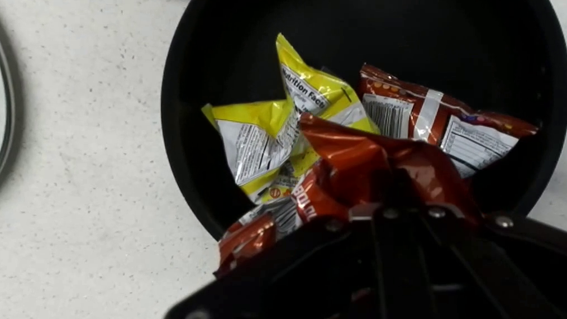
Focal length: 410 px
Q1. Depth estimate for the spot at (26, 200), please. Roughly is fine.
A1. 38 cm

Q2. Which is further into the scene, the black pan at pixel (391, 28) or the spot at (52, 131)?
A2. the spot at (52, 131)

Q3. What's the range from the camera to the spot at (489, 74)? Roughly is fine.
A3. 30 cm

